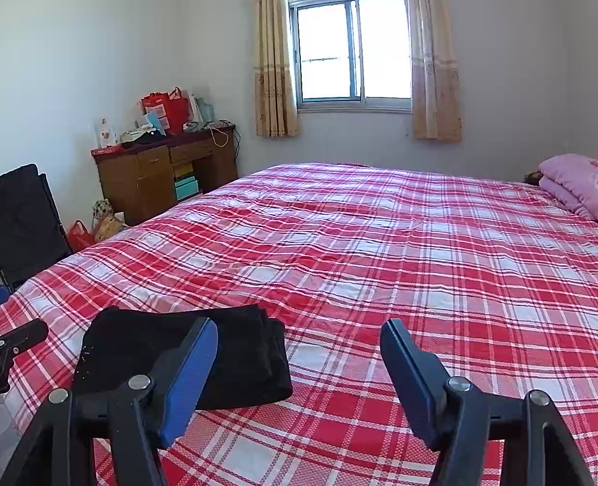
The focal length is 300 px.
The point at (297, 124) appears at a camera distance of 2352 millimeters.
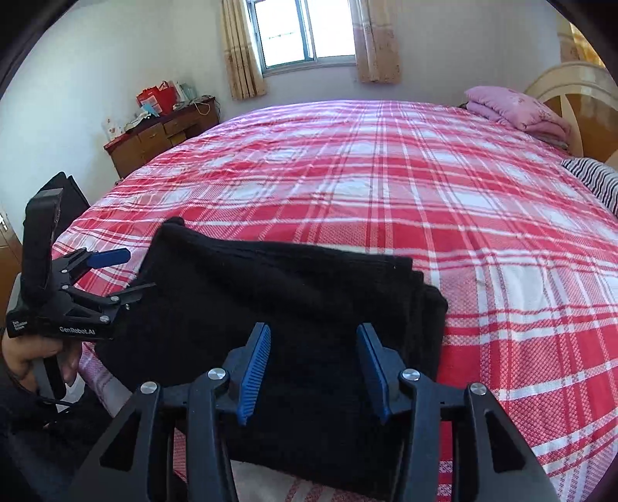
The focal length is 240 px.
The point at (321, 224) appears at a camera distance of 242 millimeters.
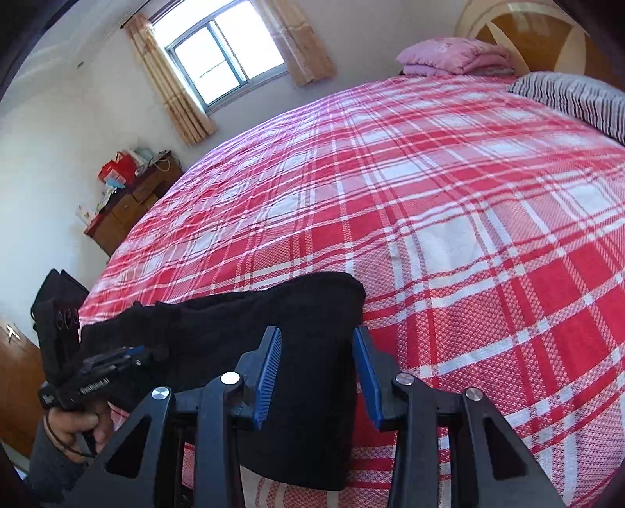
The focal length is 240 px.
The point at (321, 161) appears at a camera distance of 397 millimeters.
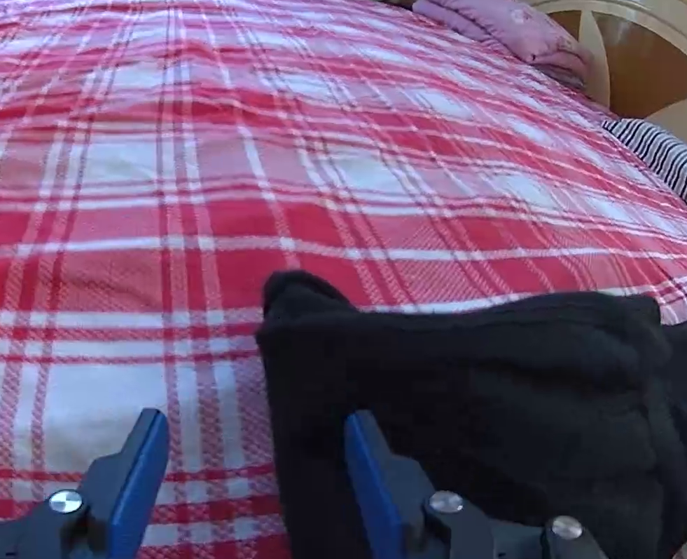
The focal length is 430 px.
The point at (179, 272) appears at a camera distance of 178 millimeters.
